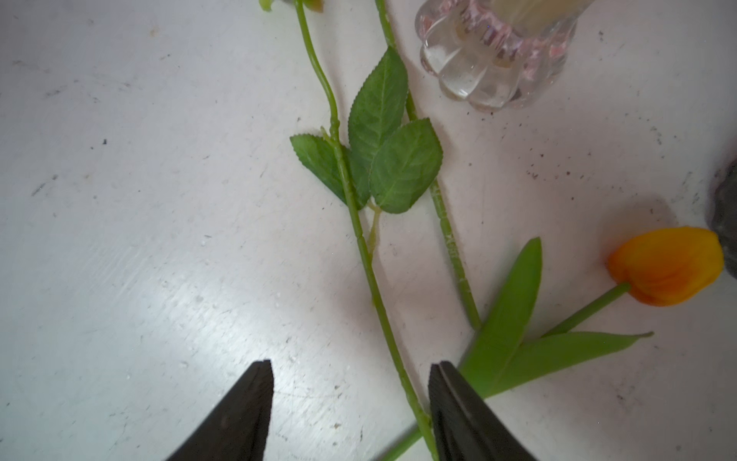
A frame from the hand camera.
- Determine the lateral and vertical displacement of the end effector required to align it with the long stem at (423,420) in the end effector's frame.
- right: 1.5 in, then down: 2.8 in
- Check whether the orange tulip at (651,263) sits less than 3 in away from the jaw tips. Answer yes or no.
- no
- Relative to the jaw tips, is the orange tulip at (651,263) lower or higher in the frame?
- higher
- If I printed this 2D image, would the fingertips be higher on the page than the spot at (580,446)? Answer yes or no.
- yes
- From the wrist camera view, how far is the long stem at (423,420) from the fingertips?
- 3.4 in
